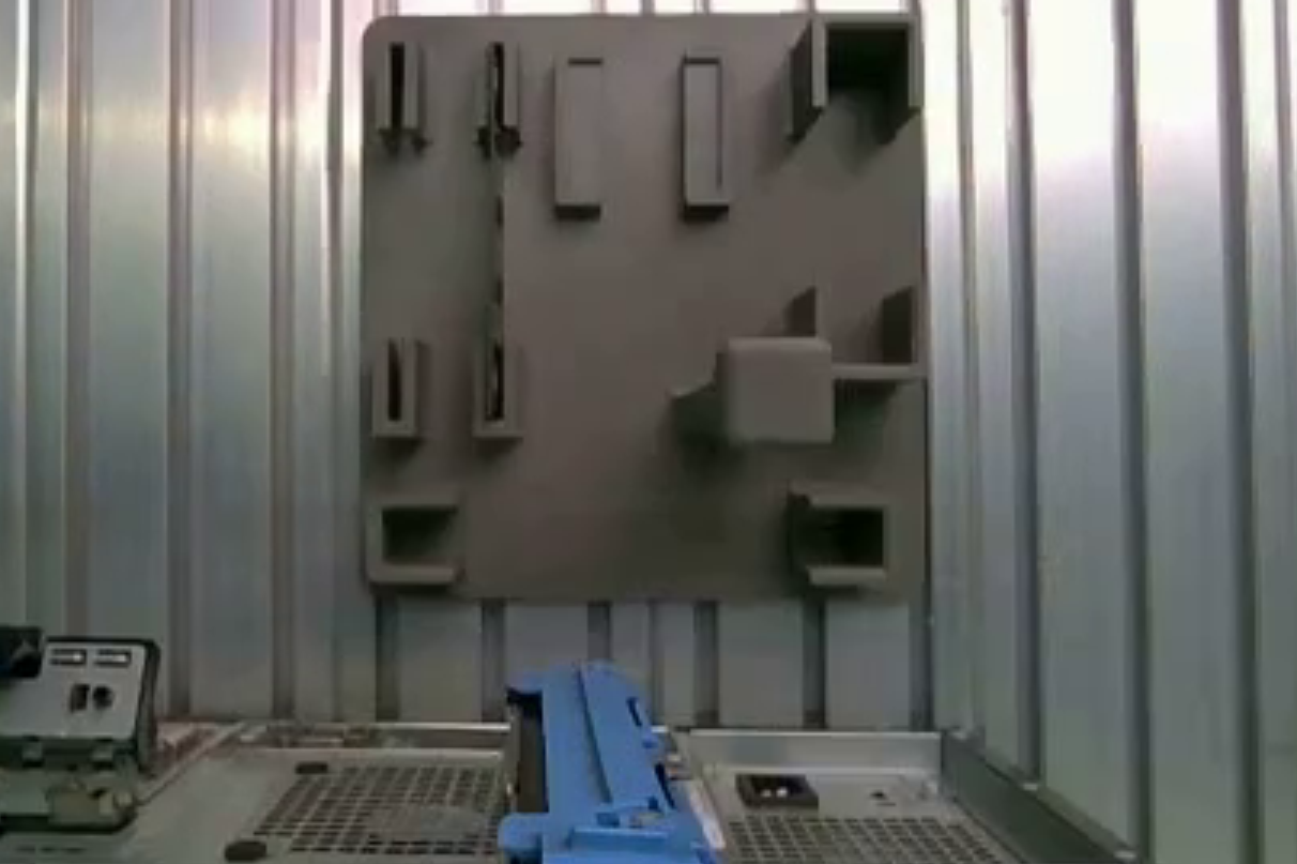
I'm about to grab the grey holder at (640,303). How wide is it?
(1) 47mm
(2) 123mm
(3) 199mm
(4) 76mm
Answer: (3)
I'd like the distance from the camera to the grey holder at (640,303).
(1) 1600mm
(2) 469mm
(3) 2956mm
(4) 866mm
Answer: (2)
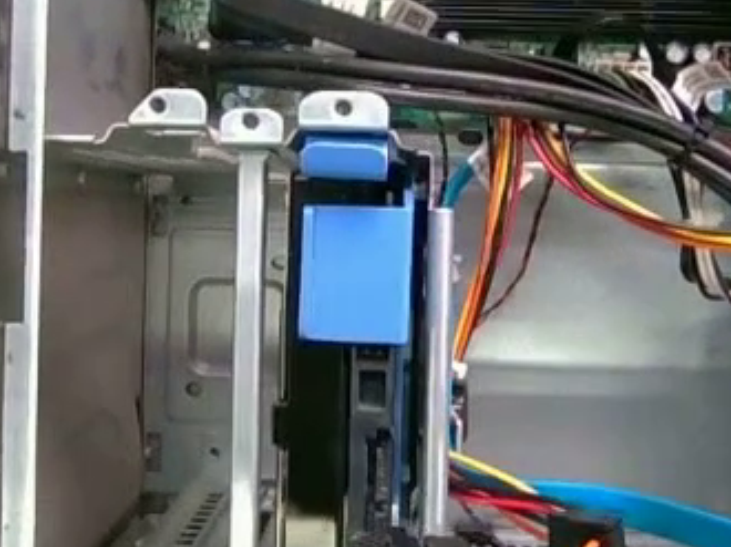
I'm about to grab the blue block at (353,277). How wide is it?
Answer: 21mm
I'd like the distance from the camera to the blue block at (353,277).
(1) 253mm
(2) 382mm
(3) 168mm
(4) 575mm
Answer: (3)
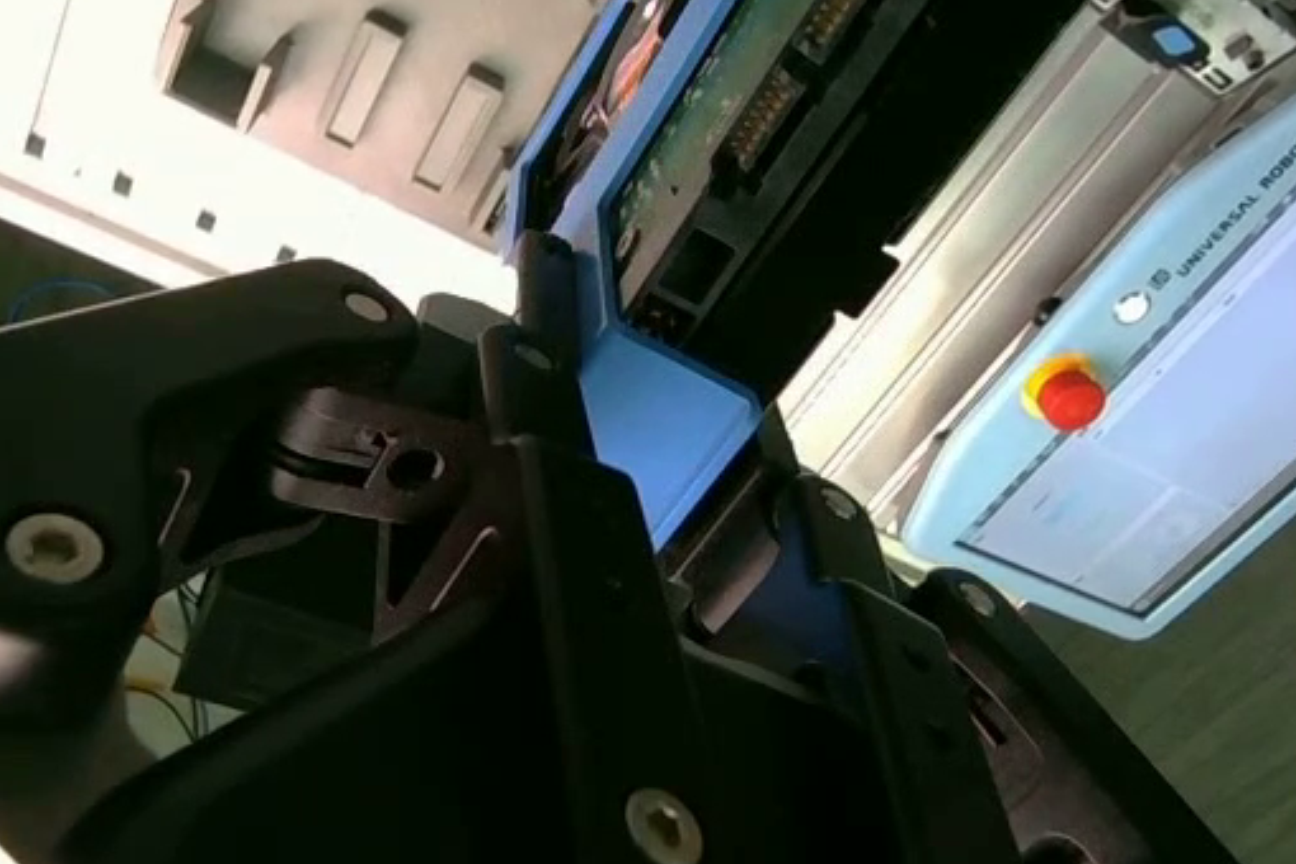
I'm about to grab the red button at (1073,400). How wide is it?
(1) 28mm
(2) 197mm
(3) 103mm
(4) 53mm
Answer: (1)
I'd like the distance from the camera to the red button at (1073,400).
(1) 921mm
(2) 1774mm
(3) 478mm
(4) 3416mm
Answer: (3)
